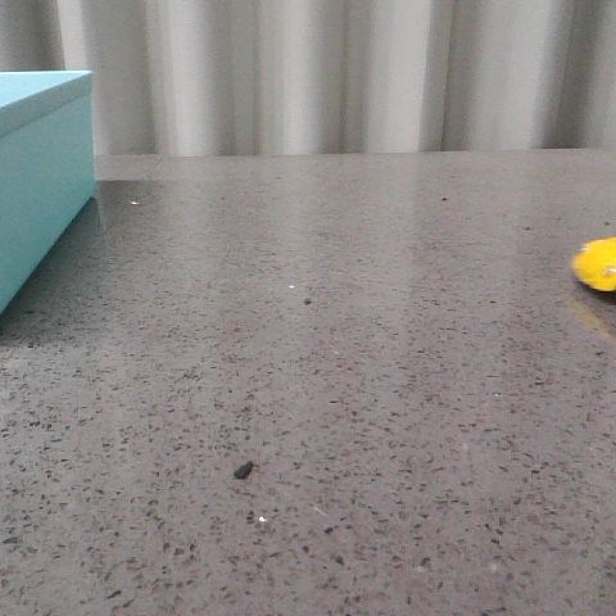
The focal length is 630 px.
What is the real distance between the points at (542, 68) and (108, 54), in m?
0.481
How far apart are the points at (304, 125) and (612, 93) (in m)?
0.348
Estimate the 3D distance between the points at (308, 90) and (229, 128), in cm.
11.2
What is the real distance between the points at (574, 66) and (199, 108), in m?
0.458
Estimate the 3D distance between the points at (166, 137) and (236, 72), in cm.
11.5
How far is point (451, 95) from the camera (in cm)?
78.0
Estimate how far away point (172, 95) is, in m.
0.724
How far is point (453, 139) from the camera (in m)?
0.791
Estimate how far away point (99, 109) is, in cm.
71.9
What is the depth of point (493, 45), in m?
0.721
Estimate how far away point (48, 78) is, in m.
0.531
